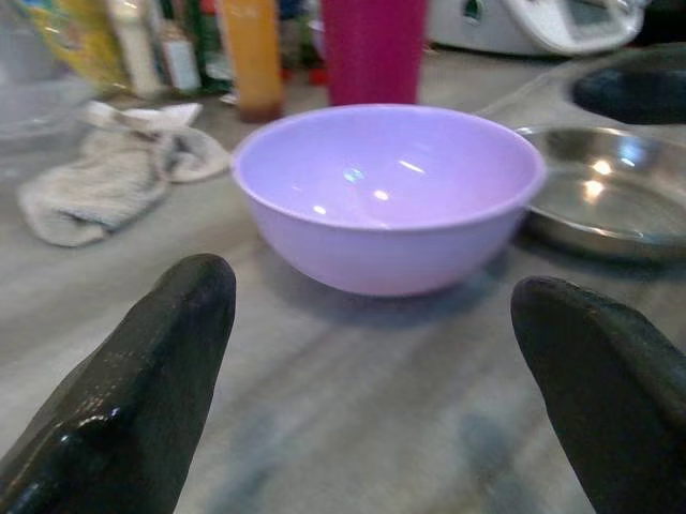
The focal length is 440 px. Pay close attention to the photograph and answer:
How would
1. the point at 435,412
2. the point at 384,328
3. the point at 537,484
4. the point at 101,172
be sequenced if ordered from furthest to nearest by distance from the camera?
the point at 101,172
the point at 384,328
the point at 435,412
the point at 537,484

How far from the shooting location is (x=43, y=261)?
0.249 m

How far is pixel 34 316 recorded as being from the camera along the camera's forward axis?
210 mm

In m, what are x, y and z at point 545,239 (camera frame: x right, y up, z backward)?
(0.113, 0.010, -0.245)

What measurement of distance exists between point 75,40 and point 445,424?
54.9 cm

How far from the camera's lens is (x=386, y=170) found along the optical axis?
0.878ft

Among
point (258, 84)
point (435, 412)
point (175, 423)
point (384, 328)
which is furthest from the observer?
point (258, 84)

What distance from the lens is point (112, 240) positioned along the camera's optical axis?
0.875 feet

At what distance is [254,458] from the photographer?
148 millimetres

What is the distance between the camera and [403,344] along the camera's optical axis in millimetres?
190

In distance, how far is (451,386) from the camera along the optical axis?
0.562ft

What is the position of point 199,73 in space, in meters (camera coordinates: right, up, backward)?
(-0.178, 0.223, -0.520)

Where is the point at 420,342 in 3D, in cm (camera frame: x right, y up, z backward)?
(3.3, -3.7, -19.0)

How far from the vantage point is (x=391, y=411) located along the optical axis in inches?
6.40

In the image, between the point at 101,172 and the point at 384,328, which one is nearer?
the point at 384,328

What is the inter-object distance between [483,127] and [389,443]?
175 mm

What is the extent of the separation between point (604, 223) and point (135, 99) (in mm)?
515

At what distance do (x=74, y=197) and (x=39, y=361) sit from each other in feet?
0.406

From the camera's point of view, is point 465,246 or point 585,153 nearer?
point 465,246

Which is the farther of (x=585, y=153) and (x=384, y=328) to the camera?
(x=585, y=153)

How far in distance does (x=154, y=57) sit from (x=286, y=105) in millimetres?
169

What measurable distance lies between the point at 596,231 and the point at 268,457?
0.624ft

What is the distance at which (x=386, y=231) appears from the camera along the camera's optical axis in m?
0.148
